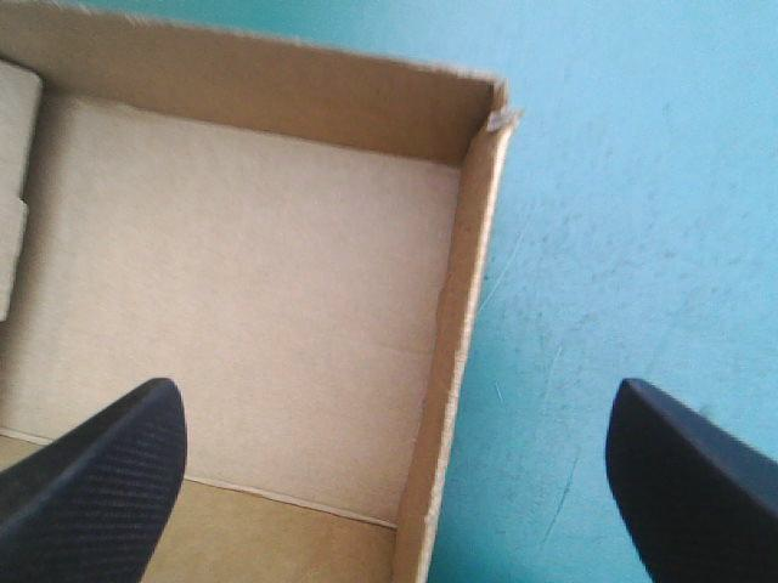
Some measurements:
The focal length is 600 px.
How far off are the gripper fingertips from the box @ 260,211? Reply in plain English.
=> 21.0 centimetres from the fingertips.
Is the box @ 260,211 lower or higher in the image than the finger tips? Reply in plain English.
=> The box @ 260,211 is higher in the image.
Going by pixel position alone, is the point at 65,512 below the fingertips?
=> Yes.
